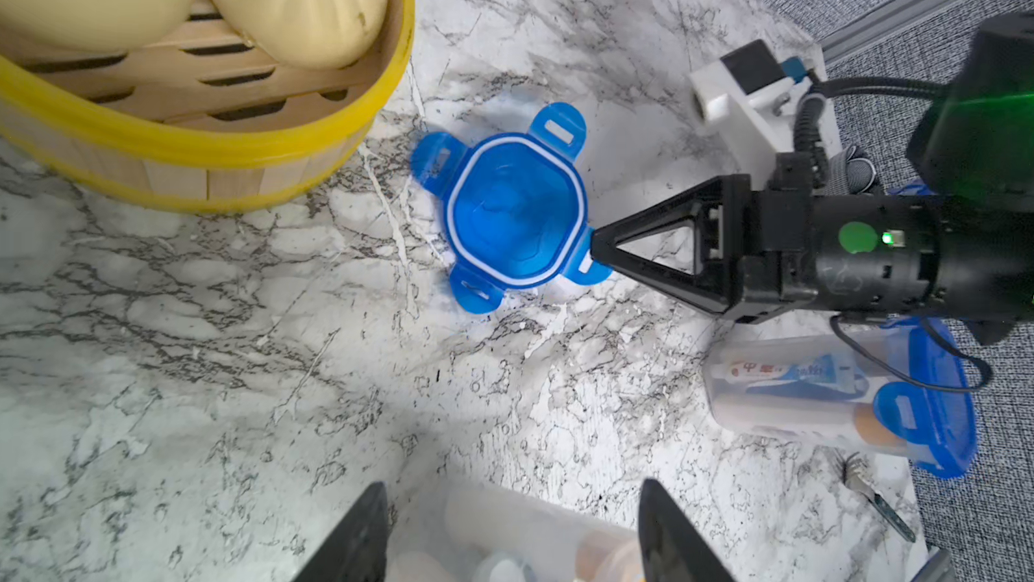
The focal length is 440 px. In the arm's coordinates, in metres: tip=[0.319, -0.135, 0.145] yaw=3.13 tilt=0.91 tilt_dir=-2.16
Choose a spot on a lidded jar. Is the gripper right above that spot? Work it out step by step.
Lidded jar: at (814, 391)
Where the gripper would land: (342, 434)
Offset right in the picture ≈ 0.284 m
Offset up in the picture ≈ 0.014 m
Picture right, in the arm's axes = (cos(yaw), sin(yaw)) = (cos(3.13), sin(3.13)) = (-1.000, 0.012)
Picture up, in the arm's axes = (-sin(yaw), cos(yaw)) = (-0.012, -1.000)
Move = offset right · picture right + offset up · picture up = 0.284 · (-1.000, 0.012) + 0.014 · (-0.012, -1.000) = (-0.284, -0.011) m
Goal = tip + move = (0.319, -0.135) + (-0.284, -0.011) = (0.035, -0.146) m
Length of the move = √((-0.284)² + (-0.011)²) = 0.284 m
Lined up (within 0.02 m)? 0.284 ≥ 0.02, so no
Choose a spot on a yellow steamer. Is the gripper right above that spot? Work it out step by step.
Yellow steamer: at (171, 147)
Where the gripper would land: (342, 434)
Offset right in the picture ≈ -0.074 m
Offset up in the picture ≈ 0.088 m
Picture right, in the arm's axes = (cos(yaw), sin(yaw)) = (cos(3.13), sin(3.13)) = (-1.000, 0.012)
Picture up, in the arm's axes = (-sin(yaw), cos(yaw)) = (-0.012, -1.000)
Move = offset right · picture right + offset up · picture up = -0.074 · (-1.000, 0.012) + 0.088 · (-0.012, -1.000) = (0.073, -0.089) m
Goal = tip + move = (0.319, -0.135) + (0.073, -0.089) = (0.392, -0.224) m
Length of the move = √(0.073² + (-0.089)²) = 0.115 m
Lined up (within 0.02 m)? 0.115 ≥ 0.02, so no
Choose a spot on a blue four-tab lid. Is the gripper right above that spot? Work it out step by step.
Blue four-tab lid: at (512, 219)
Where the gripper would land: (342, 434)
Offset right in the picture ≈ 0.077 m
Offset up in the picture ≈ 0.104 m
Picture right, in the arm's axes = (cos(yaw), sin(yaw)) = (cos(3.13), sin(3.13)) = (-1.000, 0.012)
Picture up, in the arm's axes = (-sin(yaw), cos(yaw)) = (-0.012, -1.000)
Move = offset right · picture right + offset up · picture up = 0.077 · (-1.000, 0.012) + 0.104 · (-0.012, -1.000) = (-0.078, -0.103) m
Goal = tip + move = (0.319, -0.135) + (-0.078, -0.103) = (0.241, -0.238) m
Length of the move = √((-0.078)² + (-0.103)²) = 0.129 m
Lined up (within 0.02 m)? 0.129 ≥ 0.02, so no
